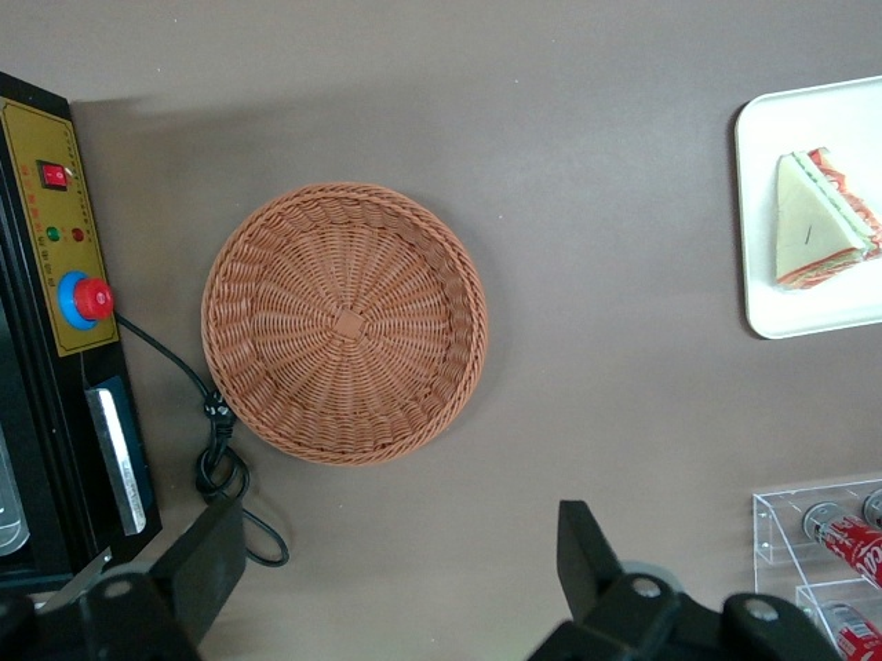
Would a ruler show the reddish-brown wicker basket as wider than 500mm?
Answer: No
